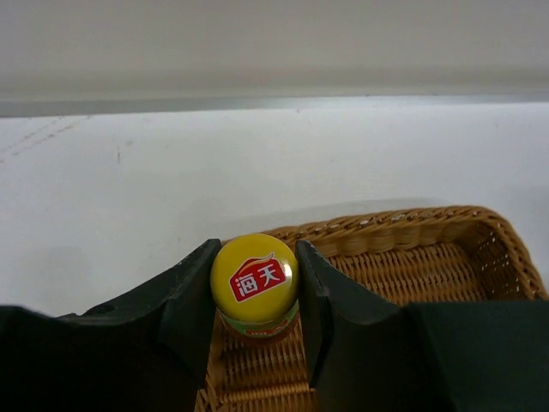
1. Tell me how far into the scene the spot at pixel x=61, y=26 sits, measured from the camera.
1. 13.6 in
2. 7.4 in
1
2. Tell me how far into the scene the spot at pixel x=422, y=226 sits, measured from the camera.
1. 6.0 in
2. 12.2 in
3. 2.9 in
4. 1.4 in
2
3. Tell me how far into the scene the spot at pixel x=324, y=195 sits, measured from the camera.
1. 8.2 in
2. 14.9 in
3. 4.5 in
2
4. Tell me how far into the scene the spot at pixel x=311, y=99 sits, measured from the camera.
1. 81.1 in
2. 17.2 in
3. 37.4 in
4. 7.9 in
2
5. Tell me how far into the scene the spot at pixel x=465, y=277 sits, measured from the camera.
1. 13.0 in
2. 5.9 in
1
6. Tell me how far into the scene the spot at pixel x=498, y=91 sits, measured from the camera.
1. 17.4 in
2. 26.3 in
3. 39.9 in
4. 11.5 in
1
